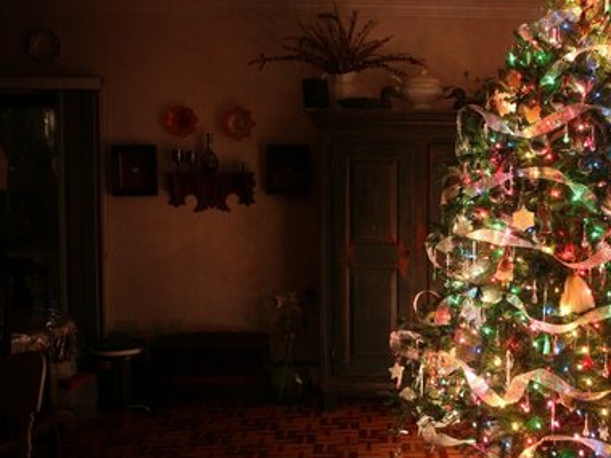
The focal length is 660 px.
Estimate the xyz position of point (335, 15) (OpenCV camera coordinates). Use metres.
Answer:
(0.20, -1.45, 4.46)

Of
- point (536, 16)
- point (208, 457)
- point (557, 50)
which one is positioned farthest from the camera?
point (536, 16)

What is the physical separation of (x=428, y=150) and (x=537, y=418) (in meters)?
1.88

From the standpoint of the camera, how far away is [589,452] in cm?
277

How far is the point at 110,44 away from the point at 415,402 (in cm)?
315

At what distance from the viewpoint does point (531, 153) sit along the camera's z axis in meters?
2.72

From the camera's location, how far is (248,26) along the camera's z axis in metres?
4.55

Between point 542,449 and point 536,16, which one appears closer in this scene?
point 542,449

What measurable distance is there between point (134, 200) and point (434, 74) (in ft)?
7.44

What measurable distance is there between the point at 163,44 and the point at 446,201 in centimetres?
245

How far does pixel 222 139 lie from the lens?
15.1 feet

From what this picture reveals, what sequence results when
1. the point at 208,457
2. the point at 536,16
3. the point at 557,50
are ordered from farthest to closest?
the point at 536,16 > the point at 208,457 > the point at 557,50

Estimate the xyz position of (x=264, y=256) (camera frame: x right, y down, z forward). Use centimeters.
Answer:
(-29, 19, 465)

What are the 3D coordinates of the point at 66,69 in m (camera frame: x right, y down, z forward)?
(-1.63, -1.09, 4.56)

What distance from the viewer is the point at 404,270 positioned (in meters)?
4.12

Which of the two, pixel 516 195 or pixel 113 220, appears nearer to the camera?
pixel 516 195

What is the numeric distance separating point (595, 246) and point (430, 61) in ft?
7.57

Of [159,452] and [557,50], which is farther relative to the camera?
[159,452]

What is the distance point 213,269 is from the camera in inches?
184

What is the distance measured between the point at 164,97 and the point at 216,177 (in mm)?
660

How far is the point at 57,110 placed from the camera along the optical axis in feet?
14.9

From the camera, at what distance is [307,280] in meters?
4.64

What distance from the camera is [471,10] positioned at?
4.51 m
